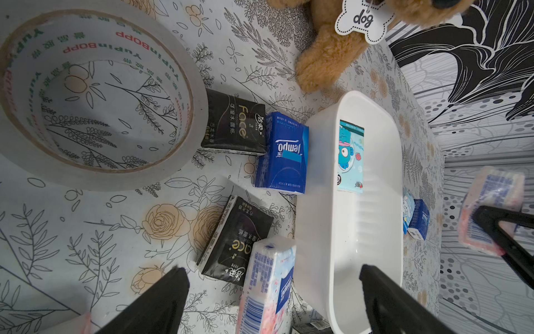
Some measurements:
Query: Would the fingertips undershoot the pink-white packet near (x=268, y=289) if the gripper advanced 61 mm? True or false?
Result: false
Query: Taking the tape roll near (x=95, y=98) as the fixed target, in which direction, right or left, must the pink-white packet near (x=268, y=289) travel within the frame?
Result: left
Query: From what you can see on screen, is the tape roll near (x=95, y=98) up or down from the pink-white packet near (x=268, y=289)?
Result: up
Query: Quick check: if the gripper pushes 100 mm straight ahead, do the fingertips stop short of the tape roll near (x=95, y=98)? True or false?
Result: false
